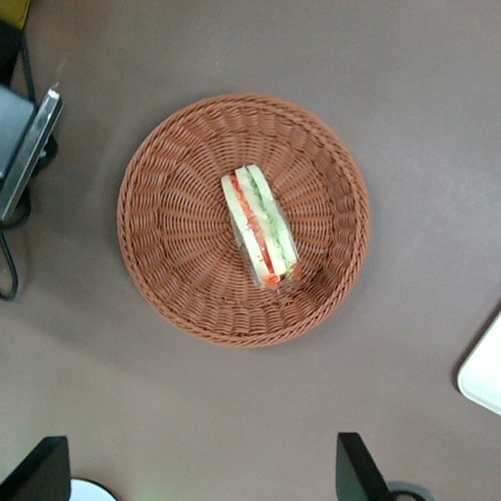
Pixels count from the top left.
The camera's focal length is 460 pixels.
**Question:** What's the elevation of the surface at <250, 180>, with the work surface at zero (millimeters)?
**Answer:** 51

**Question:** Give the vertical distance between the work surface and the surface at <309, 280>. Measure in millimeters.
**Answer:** 17

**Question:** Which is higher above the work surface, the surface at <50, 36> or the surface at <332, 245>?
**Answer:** surface at <332, 245>

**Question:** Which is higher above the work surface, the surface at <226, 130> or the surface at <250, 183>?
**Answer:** surface at <250, 183>

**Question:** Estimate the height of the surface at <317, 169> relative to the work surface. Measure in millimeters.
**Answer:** 17

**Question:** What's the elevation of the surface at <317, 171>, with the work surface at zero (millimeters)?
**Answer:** 16

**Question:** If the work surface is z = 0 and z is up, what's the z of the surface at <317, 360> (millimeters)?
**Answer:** 0

